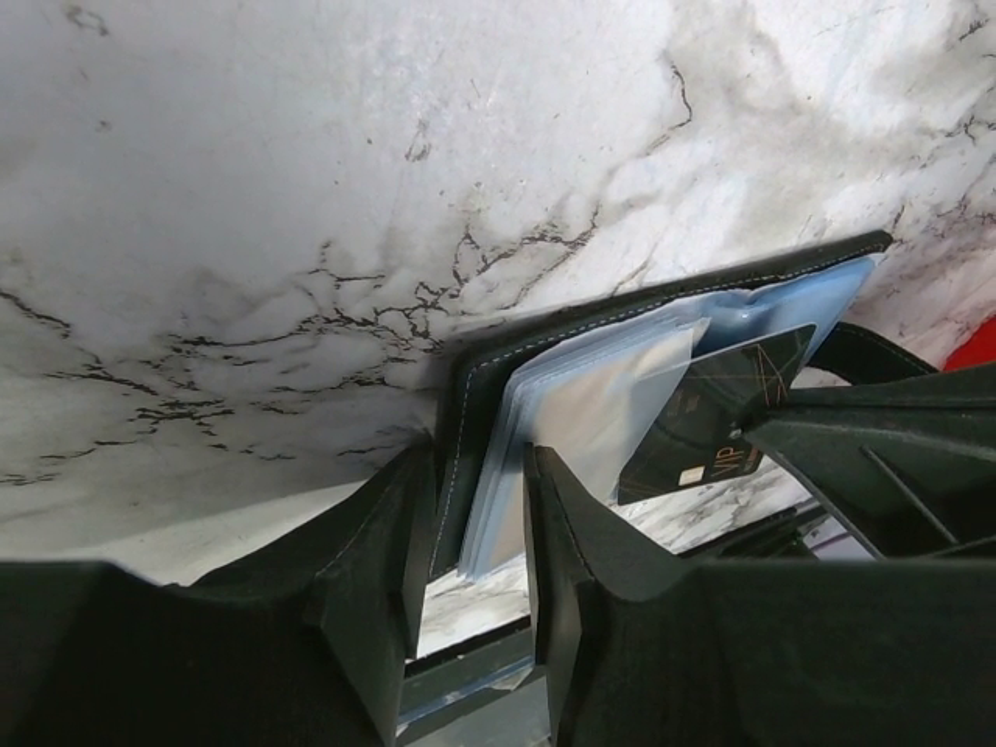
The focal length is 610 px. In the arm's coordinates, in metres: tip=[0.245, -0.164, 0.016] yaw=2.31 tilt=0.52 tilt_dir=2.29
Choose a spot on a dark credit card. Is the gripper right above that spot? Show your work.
Dark credit card: pixel (690, 450)
Where the gripper would land: (475, 458)
Offset right in the picture: about 0.075 m
Offset up in the picture: about -0.044 m
Picture right, in the arm's axes = (cos(yaw), sin(yaw)) = (cos(2.31), sin(2.31)) = (-0.674, 0.739)
Picture up, in the arm's axes = (-sin(yaw), cos(yaw)) = (-0.739, -0.674)
Move = offset right * picture right + offset up * picture up = 0.075 * (-0.674, 0.739) + (-0.044) * (-0.739, -0.674) = (-0.018, 0.085) m
Goal = tip + move = (0.245, -0.164) + (-0.018, 0.085) = (0.227, -0.079) m
Distance to move = sqrt((-0.018)^2 + 0.085^2) = 0.087 m
Lined up (within 0.02 m)? 0.087 >= 0.02, so no
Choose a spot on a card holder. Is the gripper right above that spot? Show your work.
Card holder: pixel (483, 369)
Where the gripper would land: (475, 458)
Offset right in the picture: about 0.003 m
Offset up in the picture: about 0.033 m
Picture right, in the arm's axes = (cos(yaw), sin(yaw)) = (cos(2.31), sin(2.31)) = (-0.674, 0.739)
Picture up, in the arm's axes = (-sin(yaw), cos(yaw)) = (-0.739, -0.674)
Move = offset right * picture right + offset up * picture up = 0.003 * (-0.674, 0.739) + 0.033 * (-0.739, -0.674) = (-0.026, -0.020) m
Goal = tip + move = (0.245, -0.164) + (-0.026, -0.020) = (0.219, -0.184) m
Distance to move = sqrt((-0.026)^2 + (-0.020)^2) = 0.033 m
Lined up (within 0.02 m)? 0.033 >= 0.02, so no
